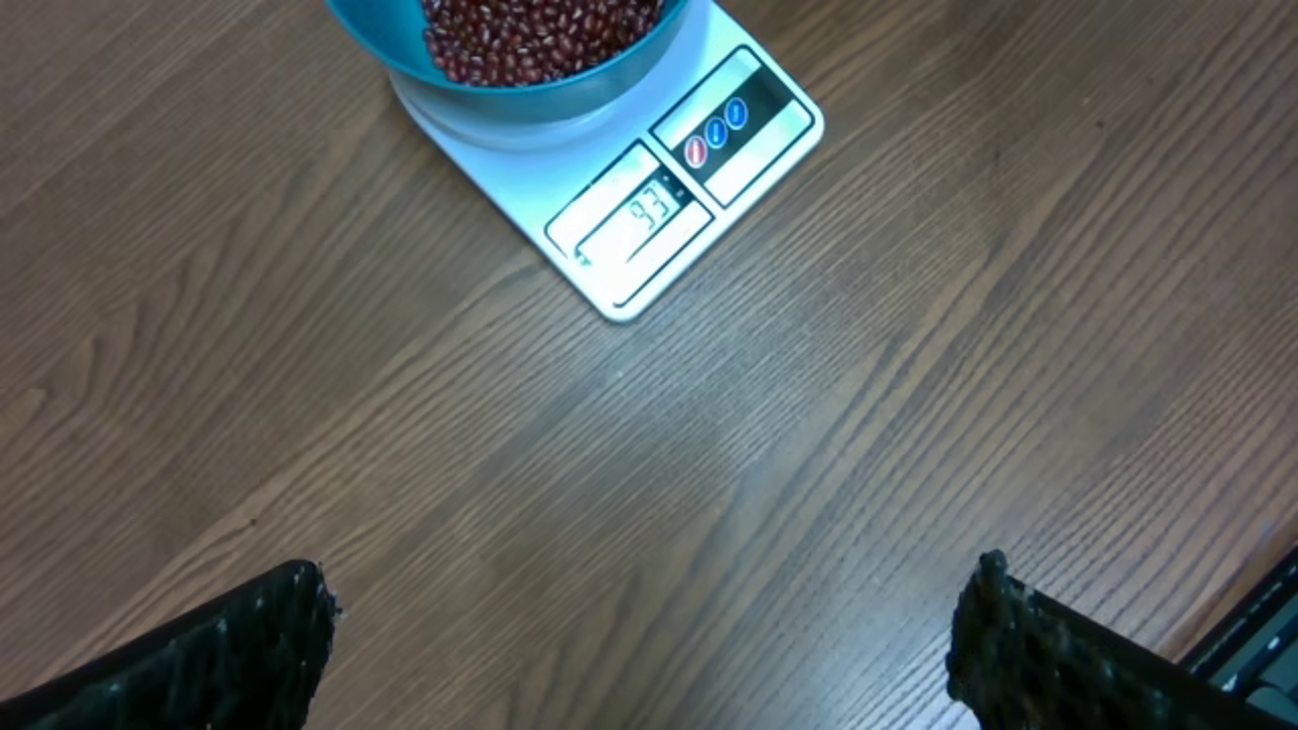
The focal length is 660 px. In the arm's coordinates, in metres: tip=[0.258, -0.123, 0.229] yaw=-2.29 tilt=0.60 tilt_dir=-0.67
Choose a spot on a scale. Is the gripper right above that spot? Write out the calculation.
Scale: pixel (623, 183)
Spot straight below the gripper: (664, 500)
Error right in the image ≈ -0.021 m
Error up in the image ≈ 0.156 m
Image right, in the arm's axes = (cos(yaw), sin(yaw)) = (cos(-2.29), sin(-2.29)) = (-0.659, -0.752)
Image up, in the arm's axes = (-sin(yaw), cos(yaw)) = (0.752, -0.659)
Move = error right × image right + error up × image up = -0.021 × (-0.659, -0.752) + 0.156 × (0.752, -0.659) = (0.131, -0.087) m
New position = tip + move = (0.258, -0.123) + (0.131, -0.087) = (0.389, -0.210) m
Distance to move = √(0.131² + (-0.087)²) = 0.157 m
Lined up (within 0.02 m)? 0.157 ≥ 0.02, so no
